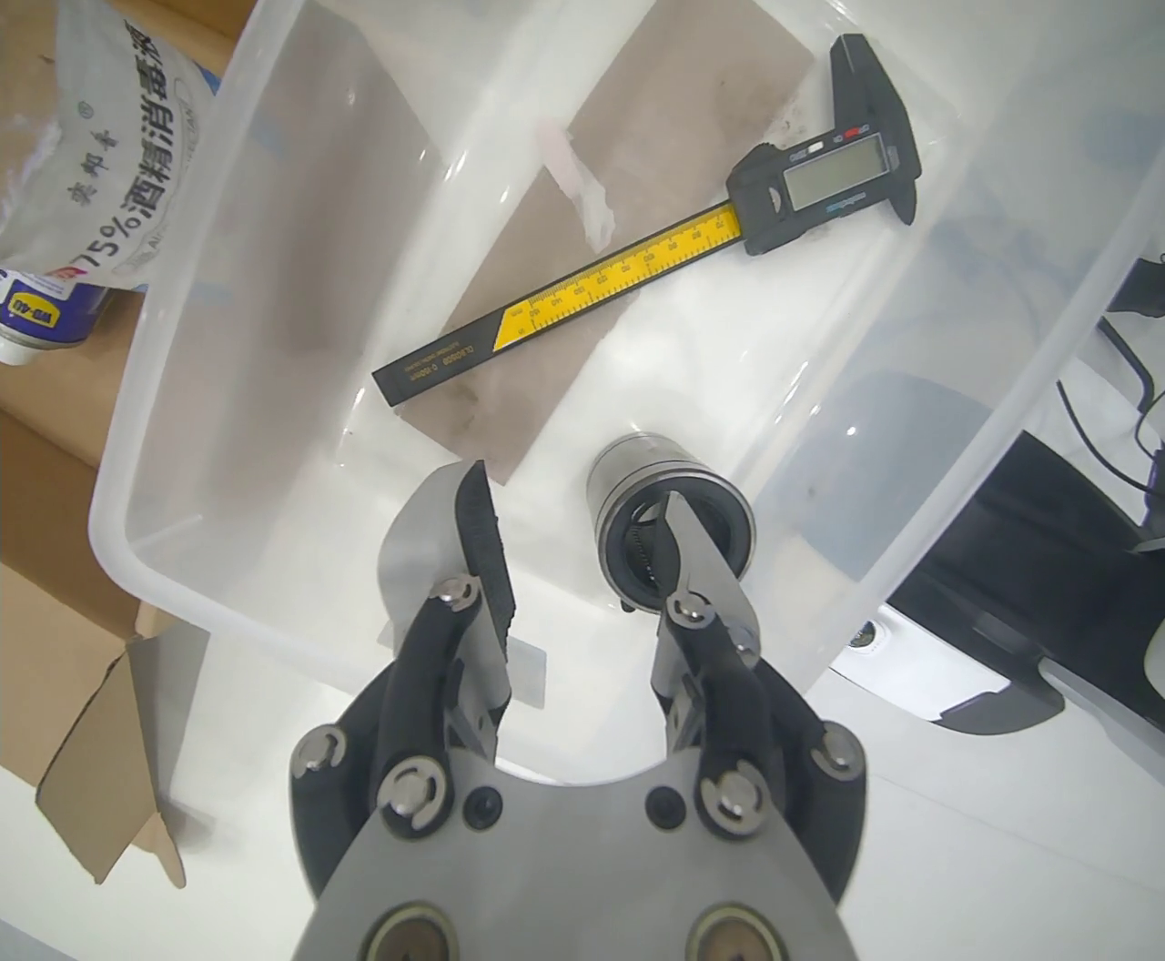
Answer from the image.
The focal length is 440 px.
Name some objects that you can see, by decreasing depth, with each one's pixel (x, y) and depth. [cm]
brown rectangular sheet: [697, 85]; 15.9 cm
digital caliper: [869, 156]; 15.3 cm
metal cylinder: [627, 484]; 13.6 cm
clear plastic bin: [358, 162]; 12.0 cm
black and white device: [741, 844]; 5.5 cm

